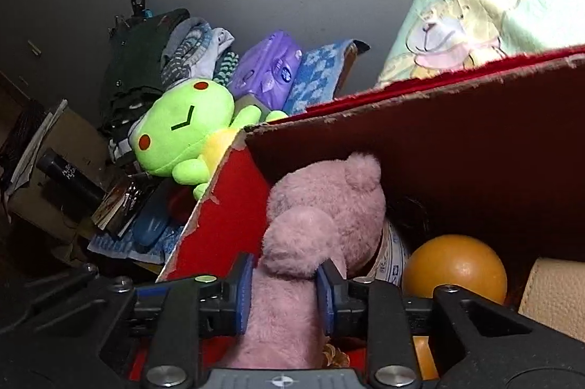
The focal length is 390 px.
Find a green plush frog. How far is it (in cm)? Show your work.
Location: (183, 130)
Endpoints: (156, 175), (224, 87)
Apparent size = √((224 − 156)² + (175 − 87)²) = 111 px
Physical size ≈ 13.2 cm
Depth = focal length × physical size ÷ apparent size = 390 × 13.2 ÷ 111 = 46.4 cm
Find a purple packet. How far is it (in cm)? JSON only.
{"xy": [264, 69], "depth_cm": 54.1}
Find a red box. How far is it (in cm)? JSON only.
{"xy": [493, 98], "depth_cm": 13.8}
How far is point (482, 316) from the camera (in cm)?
7.6
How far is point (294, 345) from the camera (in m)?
0.112
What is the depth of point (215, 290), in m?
0.102
